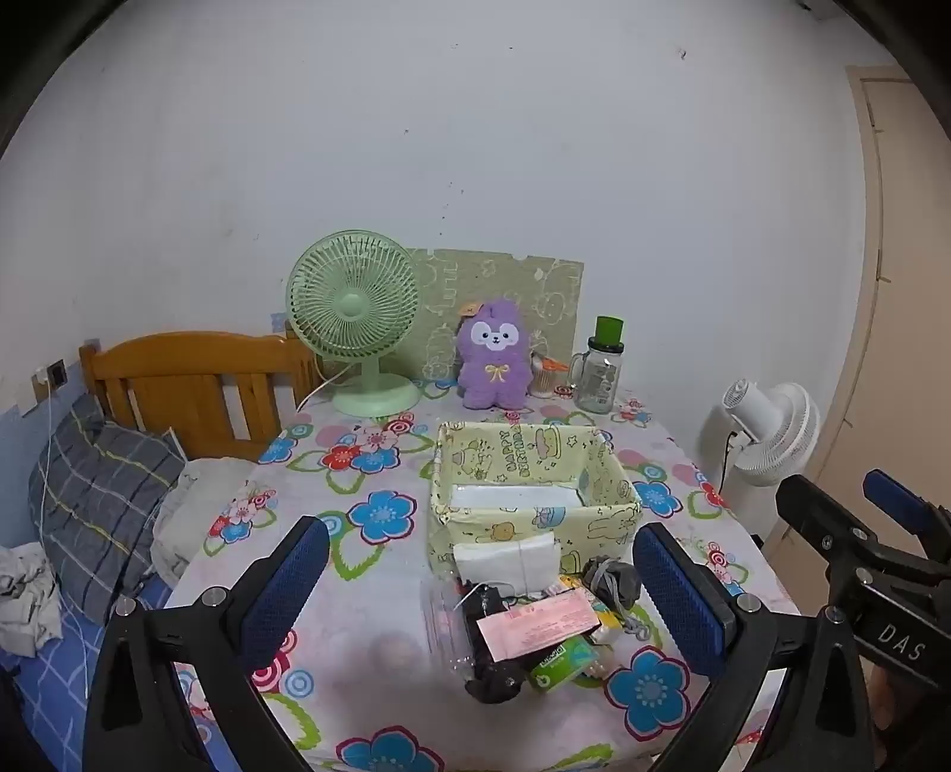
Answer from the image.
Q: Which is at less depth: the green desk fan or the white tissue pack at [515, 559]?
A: Of the green desk fan and the white tissue pack at [515, 559], nearest the camera position is the white tissue pack.
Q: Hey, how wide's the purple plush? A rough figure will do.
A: The true width of the purple plush is 142 mm.
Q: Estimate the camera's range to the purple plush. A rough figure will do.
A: From the viewpoint of this photo, the purple plush is 675 mm away.
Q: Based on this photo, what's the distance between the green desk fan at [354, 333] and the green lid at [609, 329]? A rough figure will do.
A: From the green desk fan to the green lid it is 452 mm.
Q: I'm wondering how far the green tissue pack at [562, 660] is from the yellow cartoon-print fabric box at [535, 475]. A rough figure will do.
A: From the yellow cartoon-print fabric box to the green tissue pack at [562, 660] it is 254 mm.
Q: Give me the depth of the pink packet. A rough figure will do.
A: The distance from the camera to the pink packet comes out to 250 mm.
